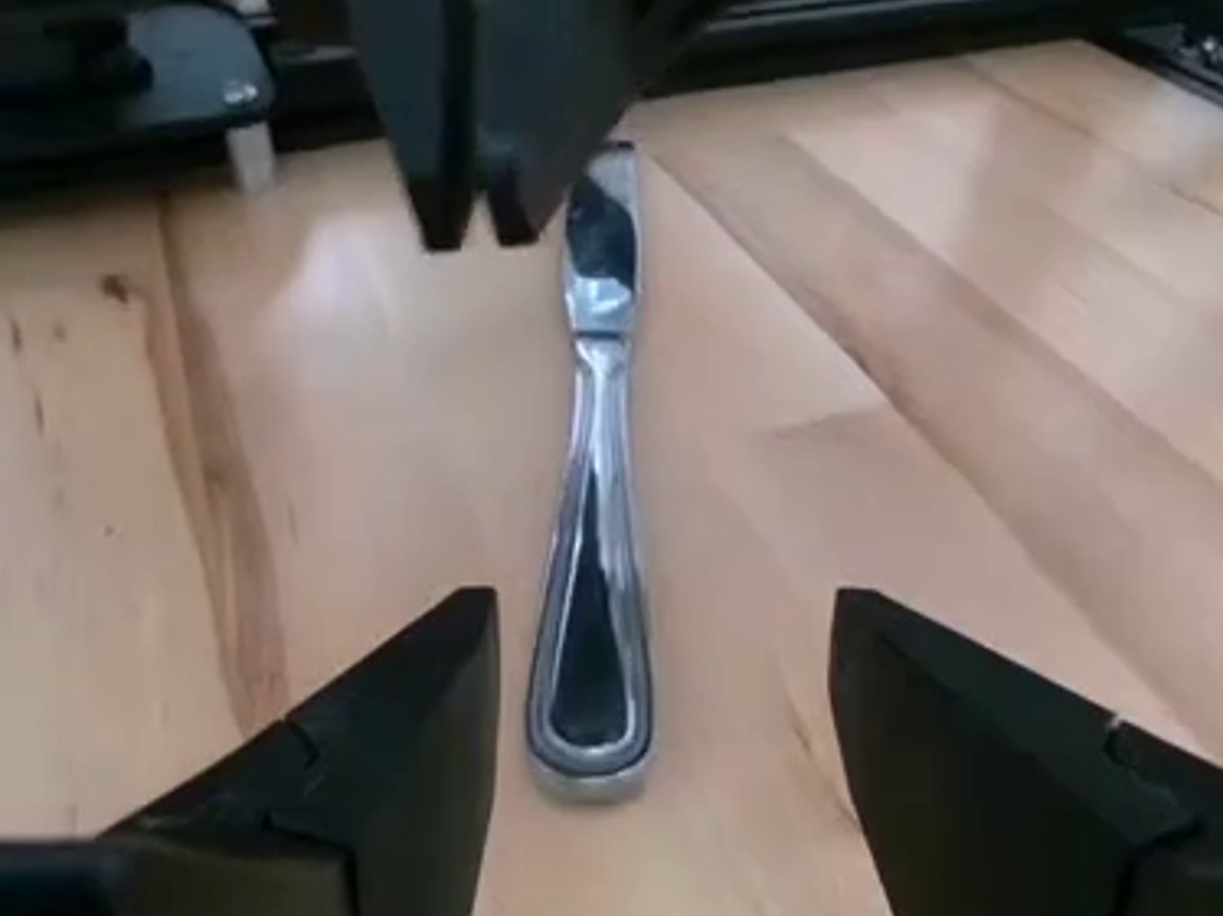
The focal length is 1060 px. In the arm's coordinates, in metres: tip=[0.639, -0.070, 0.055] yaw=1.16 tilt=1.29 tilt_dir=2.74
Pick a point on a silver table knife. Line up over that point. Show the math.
Silver table knife: pixel (590, 518)
Going straight down, the gripper lands at: (655, 899)
Error right in the image ~ -0.008 m
Error up in the image ~ 0.068 m
Image right, in the arm's axes = (cos(yaw), sin(yaw)) = (cos(1.16), sin(1.16)) = (0.399, 0.917)
Image up, in the arm's axes = (-sin(yaw), cos(yaw)) = (-0.917, 0.399)
Move = error right * image right + error up * image up = -0.008 * (0.399, 0.917) + 0.068 * (-0.917, 0.399) = (-0.066, 0.020) m
New position = tip + move = (0.639, -0.070) + (-0.066, 0.020) = (0.573, -0.050) m
Distance to move = sqrt((-0.066)**2 + 0.020**2) = 0.069 m
Lined up to begin with (within 0.02 m)? 0.069 >= 0.02, so no
